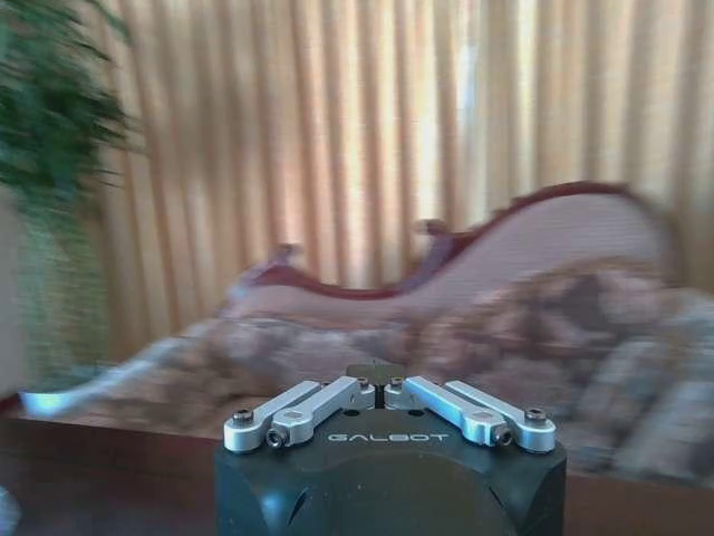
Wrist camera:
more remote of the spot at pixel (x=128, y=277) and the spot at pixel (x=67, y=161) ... The spot at pixel (x=128, y=277).
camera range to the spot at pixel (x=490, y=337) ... 1.33 m.
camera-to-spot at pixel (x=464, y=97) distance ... 1.98 m.
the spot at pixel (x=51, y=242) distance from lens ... 1.81 m.
